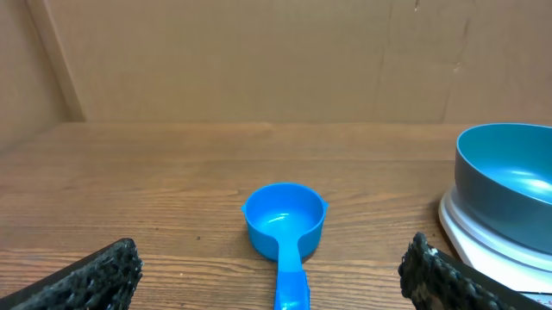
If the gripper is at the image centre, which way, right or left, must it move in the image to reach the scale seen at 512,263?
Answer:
Right.
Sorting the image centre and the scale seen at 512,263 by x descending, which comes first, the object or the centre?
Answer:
The object.
